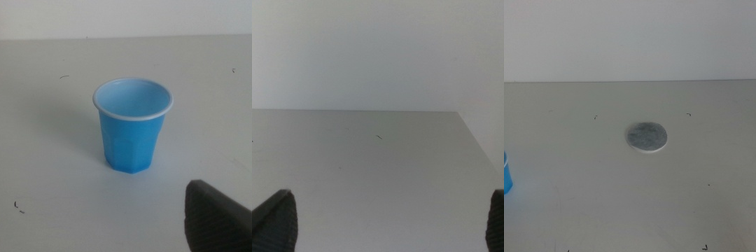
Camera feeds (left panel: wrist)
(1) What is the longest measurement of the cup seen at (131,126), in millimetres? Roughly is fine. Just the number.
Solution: 94
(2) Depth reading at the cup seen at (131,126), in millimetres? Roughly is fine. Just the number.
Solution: 282
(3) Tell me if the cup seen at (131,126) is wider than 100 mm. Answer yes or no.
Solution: No
